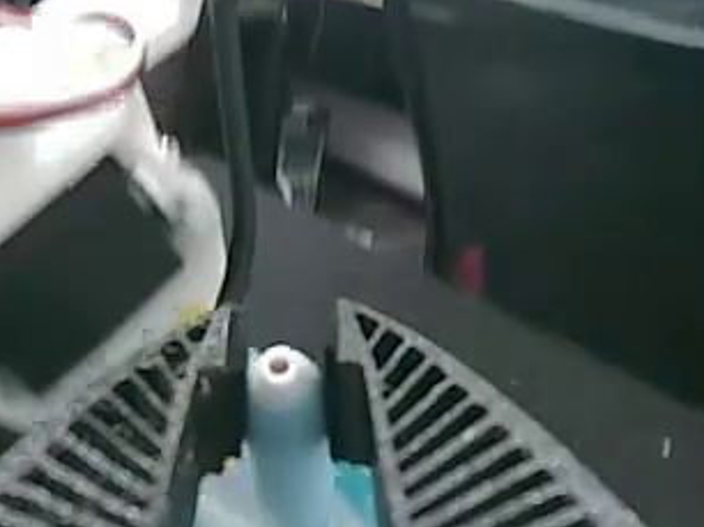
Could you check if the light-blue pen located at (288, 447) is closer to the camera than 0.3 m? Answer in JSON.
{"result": true}
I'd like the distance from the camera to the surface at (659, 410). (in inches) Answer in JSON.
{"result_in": 19.8}
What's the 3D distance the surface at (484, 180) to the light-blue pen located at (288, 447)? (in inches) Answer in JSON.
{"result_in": 26.9}
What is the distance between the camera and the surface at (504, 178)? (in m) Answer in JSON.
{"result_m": 0.775}
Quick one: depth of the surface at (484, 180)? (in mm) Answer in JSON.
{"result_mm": 795}
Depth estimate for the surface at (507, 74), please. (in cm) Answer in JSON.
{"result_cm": 71.9}
